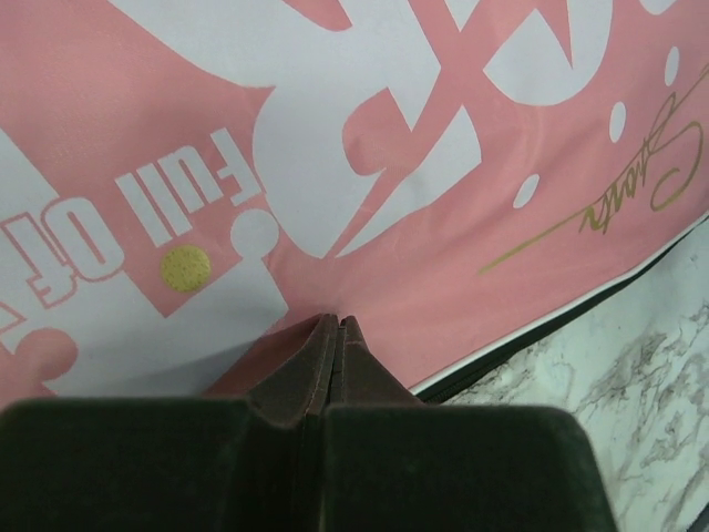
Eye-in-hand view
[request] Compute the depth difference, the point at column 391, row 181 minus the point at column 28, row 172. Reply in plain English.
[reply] Looks like 4.9 cm.
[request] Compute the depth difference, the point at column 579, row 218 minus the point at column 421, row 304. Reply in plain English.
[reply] Looks like 3.8 cm.
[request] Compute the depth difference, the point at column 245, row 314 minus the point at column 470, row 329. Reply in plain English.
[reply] Looks like -4.9 cm.
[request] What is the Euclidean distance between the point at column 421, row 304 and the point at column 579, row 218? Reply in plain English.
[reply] approx 9.6 cm
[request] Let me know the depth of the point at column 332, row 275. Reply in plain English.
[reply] Roughly 14.2 cm from the viewpoint.
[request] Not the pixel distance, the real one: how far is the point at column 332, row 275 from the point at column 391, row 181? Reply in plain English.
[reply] About 3.7 cm.
